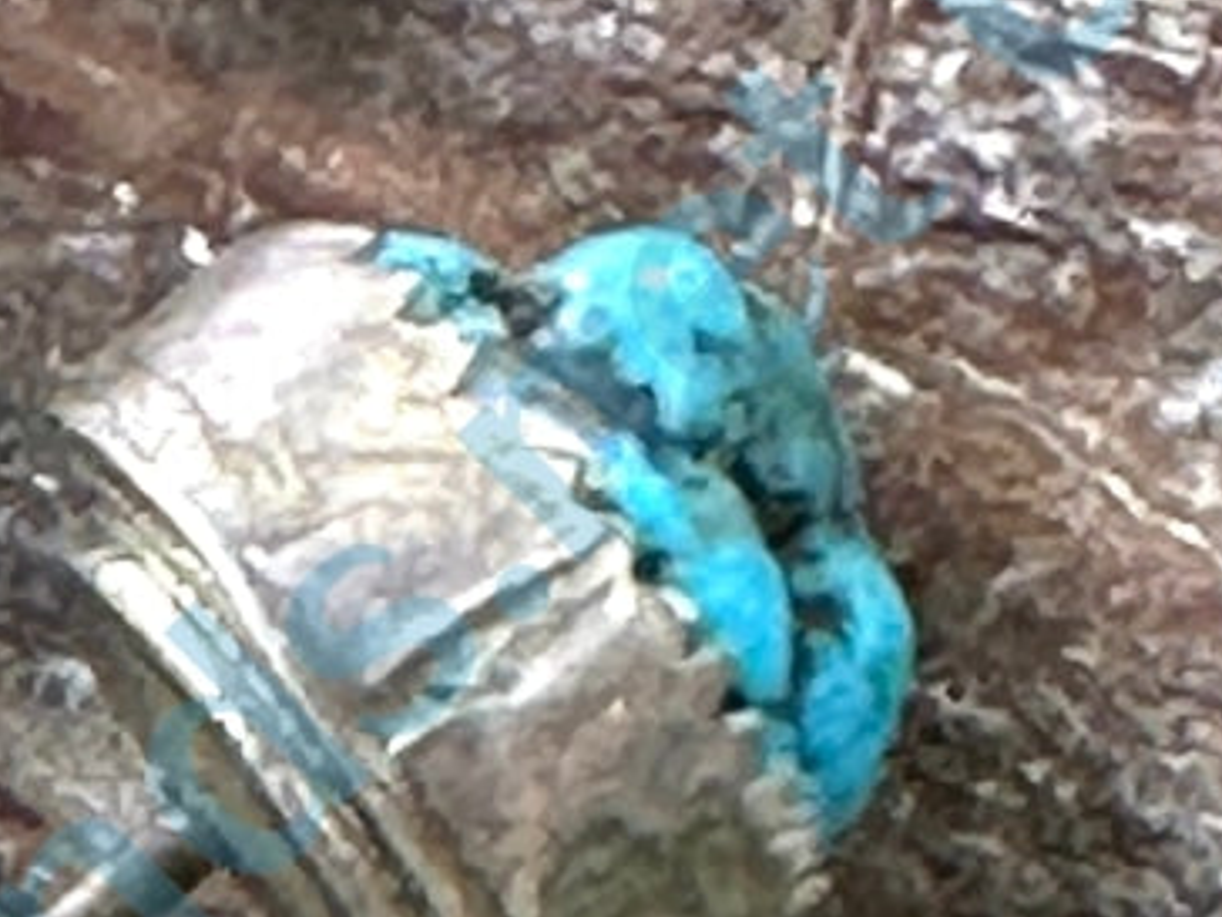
the blue turquoise stone located at (703, 471) len:
1.5 centimeters.
